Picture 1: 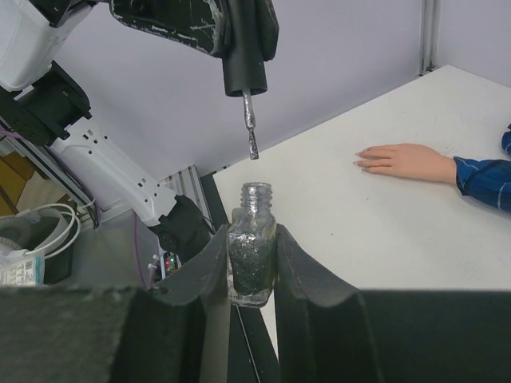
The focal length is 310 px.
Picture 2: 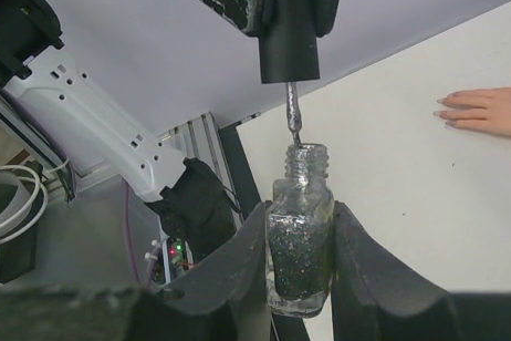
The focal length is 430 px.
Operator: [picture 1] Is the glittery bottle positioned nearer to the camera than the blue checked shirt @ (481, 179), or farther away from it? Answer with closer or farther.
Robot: closer
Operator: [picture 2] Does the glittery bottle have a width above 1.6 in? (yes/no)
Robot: No
